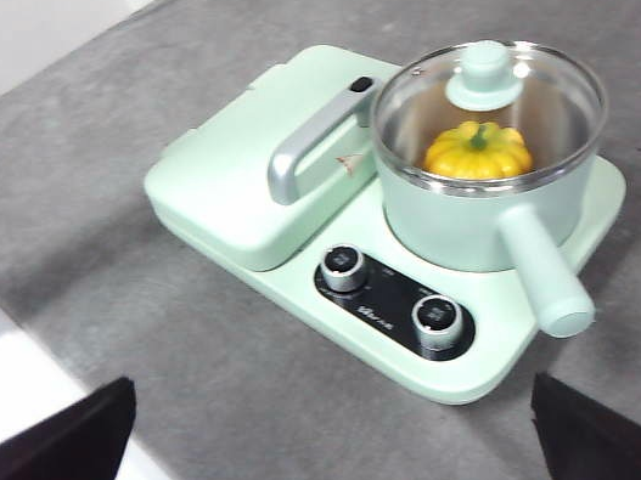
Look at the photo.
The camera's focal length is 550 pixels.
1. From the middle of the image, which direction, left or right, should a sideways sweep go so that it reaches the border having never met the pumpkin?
left
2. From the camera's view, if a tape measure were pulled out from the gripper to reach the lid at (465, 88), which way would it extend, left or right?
right
